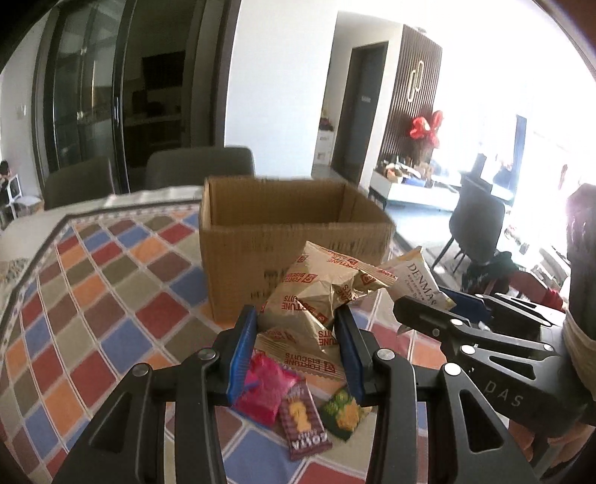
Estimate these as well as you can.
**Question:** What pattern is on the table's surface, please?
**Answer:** Multicoloured diamonds

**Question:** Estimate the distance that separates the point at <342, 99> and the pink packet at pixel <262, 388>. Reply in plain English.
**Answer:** ~376.2 cm

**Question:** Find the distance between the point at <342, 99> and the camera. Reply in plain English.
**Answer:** Looks like 304.3 cm.

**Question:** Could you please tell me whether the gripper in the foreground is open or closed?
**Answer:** It is partly open, with a packet between its jaws.

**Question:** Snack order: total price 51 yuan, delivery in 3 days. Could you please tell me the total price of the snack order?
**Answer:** 51 yuan

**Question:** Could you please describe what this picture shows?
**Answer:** A gripper holds a shiny snack packet over a table with a colourful diamond-patterned cover, with a cardboard box, other small packets and a second gripper nearby in a bright room.

